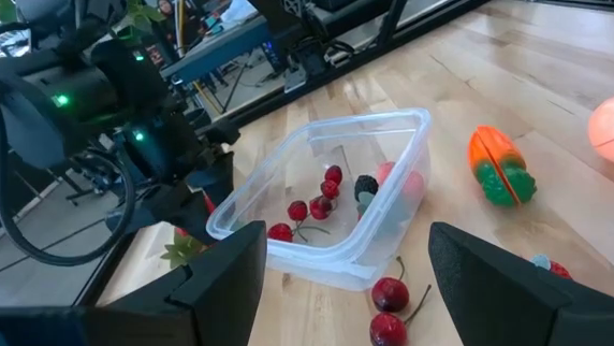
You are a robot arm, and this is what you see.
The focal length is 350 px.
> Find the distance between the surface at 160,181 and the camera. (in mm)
Approximately 319mm.
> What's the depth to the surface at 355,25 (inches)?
Approximately 34.8in.
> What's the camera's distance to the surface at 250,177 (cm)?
Approximately 34.9cm.
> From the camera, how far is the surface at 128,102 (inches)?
Approximately 11.8in.
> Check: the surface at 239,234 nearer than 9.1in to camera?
Yes.
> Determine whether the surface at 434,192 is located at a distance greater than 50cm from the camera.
No.
